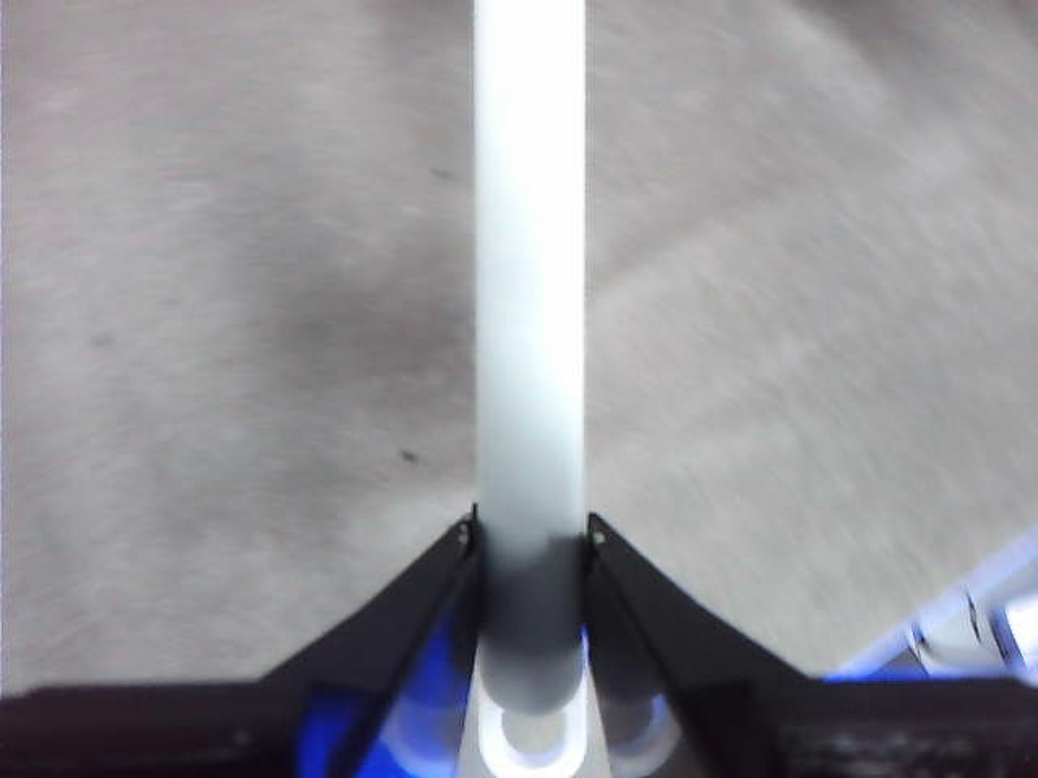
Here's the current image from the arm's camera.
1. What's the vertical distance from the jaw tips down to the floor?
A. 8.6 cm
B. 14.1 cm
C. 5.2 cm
B
